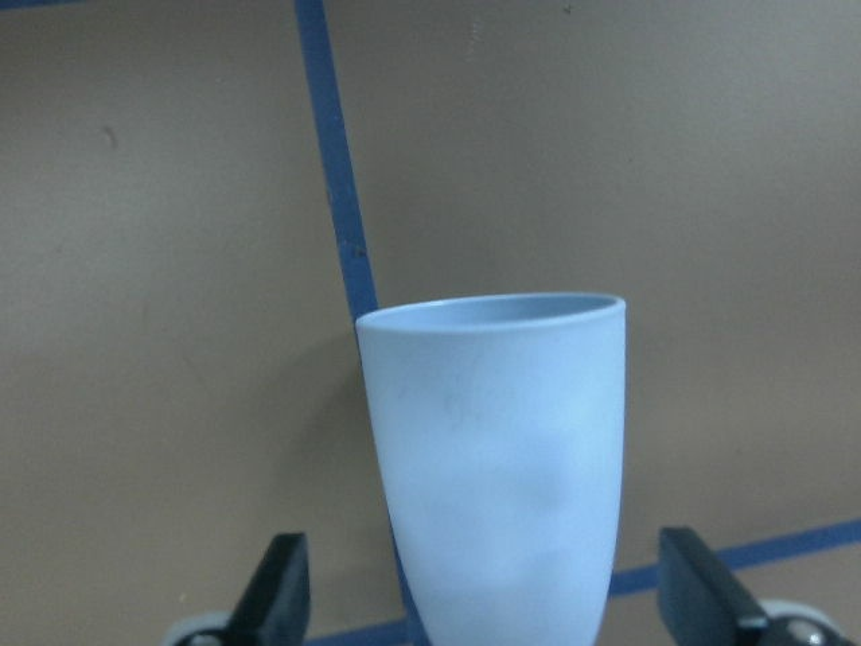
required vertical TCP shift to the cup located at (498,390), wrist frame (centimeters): up: 4.2
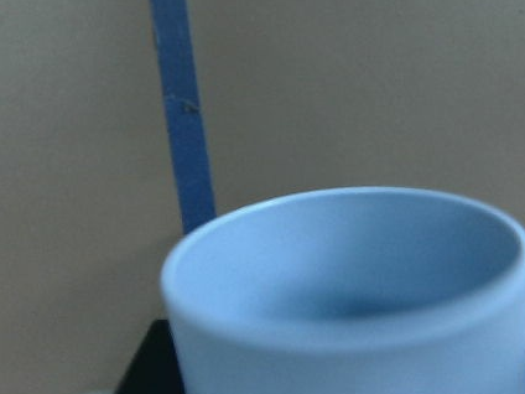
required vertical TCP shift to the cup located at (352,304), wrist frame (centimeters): up: 1.2
